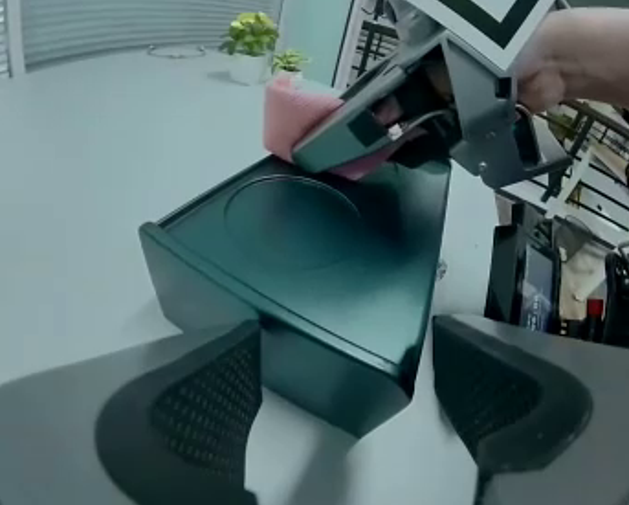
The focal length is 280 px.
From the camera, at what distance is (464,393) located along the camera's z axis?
74 millimetres

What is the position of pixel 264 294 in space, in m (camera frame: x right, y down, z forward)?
(-0.021, 0.018, 0.119)

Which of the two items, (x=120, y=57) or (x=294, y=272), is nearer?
(x=294, y=272)

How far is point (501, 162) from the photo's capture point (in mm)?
132

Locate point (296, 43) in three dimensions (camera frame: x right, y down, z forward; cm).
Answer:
(-12.9, -113.8, 125.0)

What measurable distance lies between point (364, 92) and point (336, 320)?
0.12 meters

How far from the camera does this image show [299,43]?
50.45 inches

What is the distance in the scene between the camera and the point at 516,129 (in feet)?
0.41

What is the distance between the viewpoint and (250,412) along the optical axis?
0.09 metres

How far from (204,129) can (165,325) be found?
282 millimetres

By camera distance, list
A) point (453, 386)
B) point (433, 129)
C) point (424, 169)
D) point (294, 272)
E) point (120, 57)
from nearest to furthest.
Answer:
point (453, 386) < point (294, 272) < point (433, 129) < point (424, 169) < point (120, 57)

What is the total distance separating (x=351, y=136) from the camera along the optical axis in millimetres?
146

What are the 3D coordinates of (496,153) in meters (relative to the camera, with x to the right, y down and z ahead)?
(0.103, -0.053, 0.130)

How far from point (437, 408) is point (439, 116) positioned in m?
0.17

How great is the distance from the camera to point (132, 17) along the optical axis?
1.746 ft

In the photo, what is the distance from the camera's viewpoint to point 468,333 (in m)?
0.07

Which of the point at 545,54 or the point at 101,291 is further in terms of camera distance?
the point at 101,291

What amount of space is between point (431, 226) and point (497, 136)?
7.0cm

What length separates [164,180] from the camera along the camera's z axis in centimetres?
25.6

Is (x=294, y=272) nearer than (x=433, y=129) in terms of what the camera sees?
Yes

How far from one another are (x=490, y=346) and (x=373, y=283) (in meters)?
0.07

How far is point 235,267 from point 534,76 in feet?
0.59

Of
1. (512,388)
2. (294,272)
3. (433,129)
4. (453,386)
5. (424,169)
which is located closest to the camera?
(512,388)
